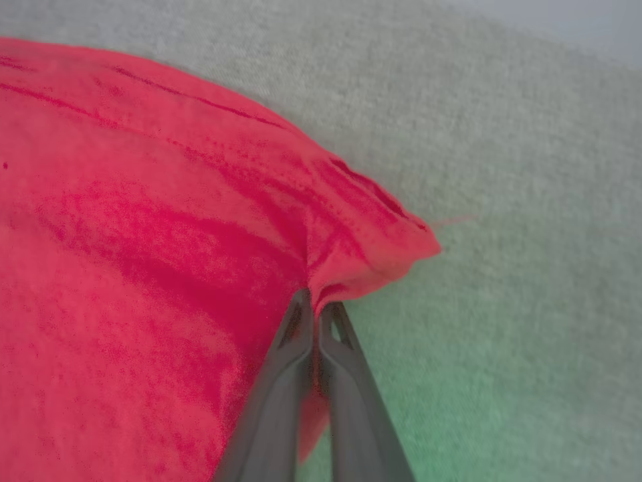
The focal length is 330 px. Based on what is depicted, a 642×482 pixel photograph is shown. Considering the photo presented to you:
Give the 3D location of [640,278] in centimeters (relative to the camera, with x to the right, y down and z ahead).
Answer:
(13.0, 1.5, 13.3)

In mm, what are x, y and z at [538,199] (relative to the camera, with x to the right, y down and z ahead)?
(86, -16, 133)

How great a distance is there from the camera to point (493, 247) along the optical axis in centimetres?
13.2

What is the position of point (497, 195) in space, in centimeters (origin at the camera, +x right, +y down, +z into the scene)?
(7.0, -1.8, 13.4)

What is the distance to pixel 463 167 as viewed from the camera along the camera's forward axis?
132 millimetres

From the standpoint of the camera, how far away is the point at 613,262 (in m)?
0.13

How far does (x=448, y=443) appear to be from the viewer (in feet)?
0.39

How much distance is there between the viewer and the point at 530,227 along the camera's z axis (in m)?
0.13

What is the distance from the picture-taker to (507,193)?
0.13m

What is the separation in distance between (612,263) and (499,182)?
56 mm

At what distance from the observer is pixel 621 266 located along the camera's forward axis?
133 mm

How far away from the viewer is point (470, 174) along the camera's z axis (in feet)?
0.44

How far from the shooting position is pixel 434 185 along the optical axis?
13.3 centimetres
